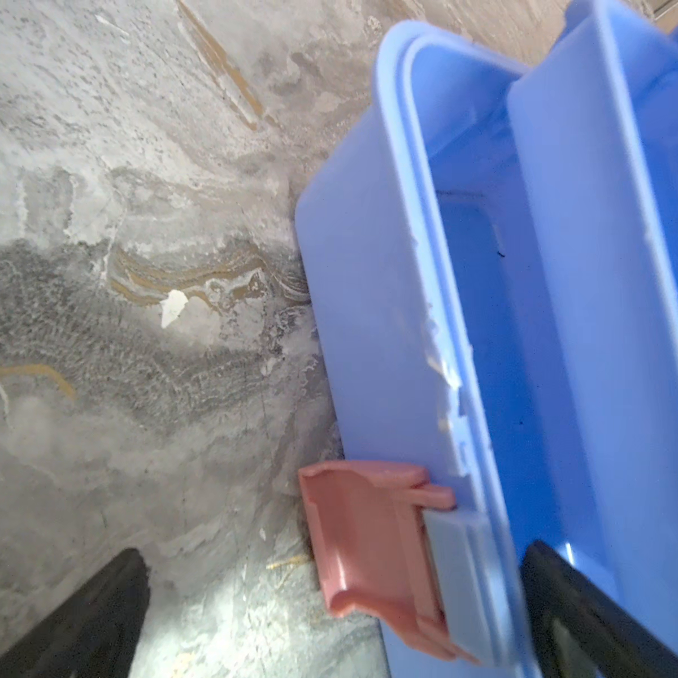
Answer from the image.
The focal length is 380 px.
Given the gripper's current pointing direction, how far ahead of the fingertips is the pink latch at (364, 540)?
2.0 cm
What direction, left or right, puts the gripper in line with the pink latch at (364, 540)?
Right
